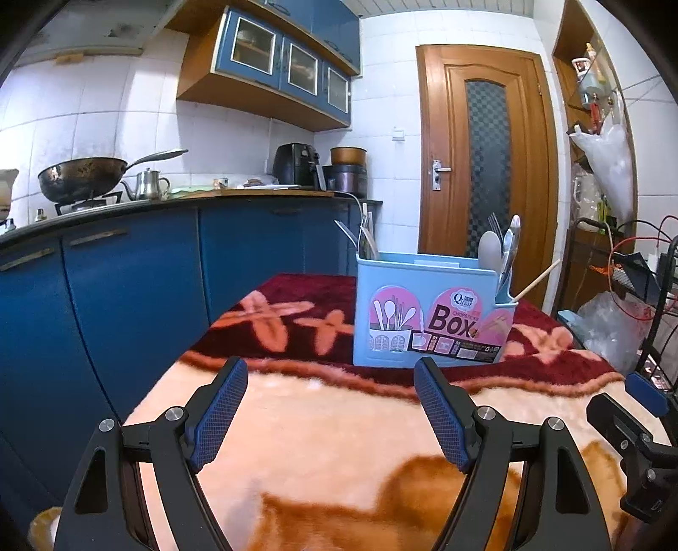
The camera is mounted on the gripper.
The light blue utensil box at x=428, y=318 is further than the blanket-covered table at x=339, y=445 by how much?
1. 5.1cm
2. 7.9cm
Answer: 2
The spoon at x=490, y=250 or pixel x=247, y=225, farther from camera?
1. pixel x=247, y=225
2. the spoon at x=490, y=250
Answer: 1
Work out how far pixel x=503, y=96 is from the camera's viewpoint.
1. 63.9cm
2. 97.0cm
Answer: 2
Please tell me the depth of pixel x=201, y=343 as seen from the camera.
1. 29.7cm
2. 15.9cm
Answer: 1
Which is at less depth: pixel x=155, y=204 or pixel x=277, y=462?
1. pixel x=277, y=462
2. pixel x=155, y=204
Answer: 1
